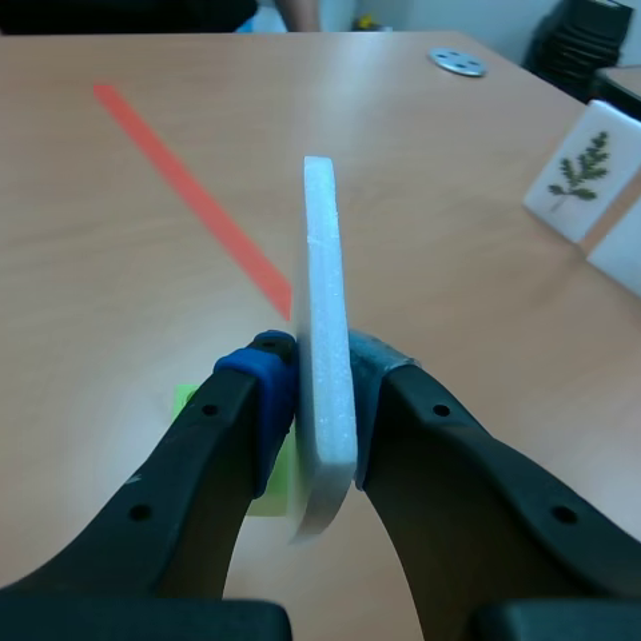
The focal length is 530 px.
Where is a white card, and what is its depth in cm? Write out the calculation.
Position in the image: (606, 146)
Edges: (560, 147), (621, 190)
Size in the image = sqrt((621 - 560)^2 + (190 - 147)^2) = 75 px
Real size ≈ 5.5 cm
Depth = focal length * real size / size in the image = 530 * 5.5 / 75 = 38.9 cm
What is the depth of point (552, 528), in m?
0.077
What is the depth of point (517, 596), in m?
0.081
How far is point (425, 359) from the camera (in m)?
0.282
